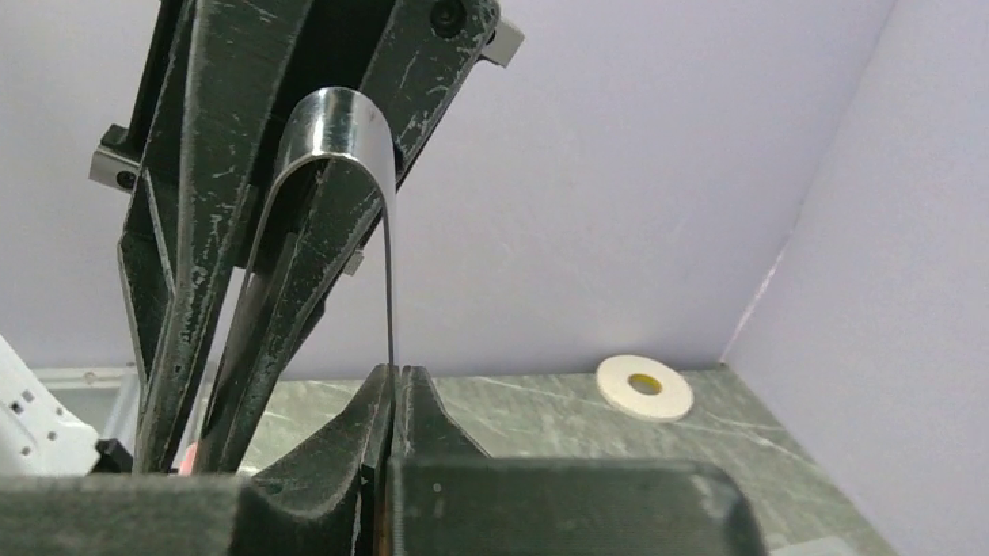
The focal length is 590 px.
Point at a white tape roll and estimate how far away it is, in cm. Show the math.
Pixel: (643, 387)
Endpoints: (599, 366), (689, 411)
Size in pixels = √((689 − 599)² + (411 − 366)²) = 101 px
Actual size ≈ 12.1 cm
Depth = focal length × actual size / size in pixels = 590 × 12.1 / 101 = 70.7 cm
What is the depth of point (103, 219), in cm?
60.9
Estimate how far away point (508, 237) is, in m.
0.685
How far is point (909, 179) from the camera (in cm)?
58.9
